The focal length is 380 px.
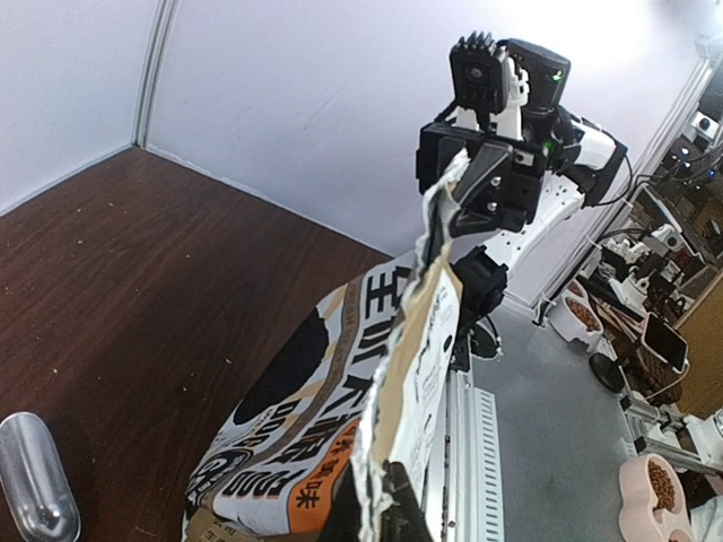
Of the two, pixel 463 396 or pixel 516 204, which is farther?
pixel 463 396

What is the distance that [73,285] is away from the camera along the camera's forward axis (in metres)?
0.389

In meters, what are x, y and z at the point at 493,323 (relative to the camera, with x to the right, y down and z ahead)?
(0.240, 0.079, 0.720)

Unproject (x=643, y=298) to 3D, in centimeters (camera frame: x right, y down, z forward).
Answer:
(97.5, 5.6, 112.6)

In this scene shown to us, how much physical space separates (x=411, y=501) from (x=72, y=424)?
0.373 metres

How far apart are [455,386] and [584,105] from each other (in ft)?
1.851

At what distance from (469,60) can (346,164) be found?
548 mm

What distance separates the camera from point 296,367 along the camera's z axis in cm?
28.4

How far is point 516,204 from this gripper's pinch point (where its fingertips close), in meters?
0.235

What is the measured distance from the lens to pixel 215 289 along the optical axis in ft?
1.630

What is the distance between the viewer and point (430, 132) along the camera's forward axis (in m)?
0.262

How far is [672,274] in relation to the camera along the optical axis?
9.411 feet

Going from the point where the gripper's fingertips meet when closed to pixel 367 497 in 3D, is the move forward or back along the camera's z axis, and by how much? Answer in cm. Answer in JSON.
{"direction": "back", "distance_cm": 2.0}

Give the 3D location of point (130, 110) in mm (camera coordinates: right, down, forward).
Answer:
(-525, -377, 658)

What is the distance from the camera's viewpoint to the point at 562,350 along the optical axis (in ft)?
2.456

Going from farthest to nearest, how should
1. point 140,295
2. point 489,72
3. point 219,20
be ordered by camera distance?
point 219,20 > point 140,295 > point 489,72

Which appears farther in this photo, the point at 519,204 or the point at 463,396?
the point at 463,396

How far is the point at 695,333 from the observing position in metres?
2.053

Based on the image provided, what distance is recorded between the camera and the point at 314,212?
79.8 centimetres

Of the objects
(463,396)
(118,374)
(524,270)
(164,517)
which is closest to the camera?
(164,517)

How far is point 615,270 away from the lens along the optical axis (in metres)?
1.176

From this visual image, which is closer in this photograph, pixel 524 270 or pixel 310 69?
pixel 310 69

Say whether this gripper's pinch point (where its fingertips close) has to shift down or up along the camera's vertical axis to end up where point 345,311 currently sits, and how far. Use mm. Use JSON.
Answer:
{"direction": "up", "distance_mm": 32}

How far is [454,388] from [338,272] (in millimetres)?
271

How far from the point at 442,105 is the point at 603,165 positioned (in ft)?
1.023

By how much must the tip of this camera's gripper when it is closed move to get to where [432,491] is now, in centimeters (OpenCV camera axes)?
(6.9, 18.9, 29.9)

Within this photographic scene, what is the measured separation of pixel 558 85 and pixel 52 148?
76.2cm
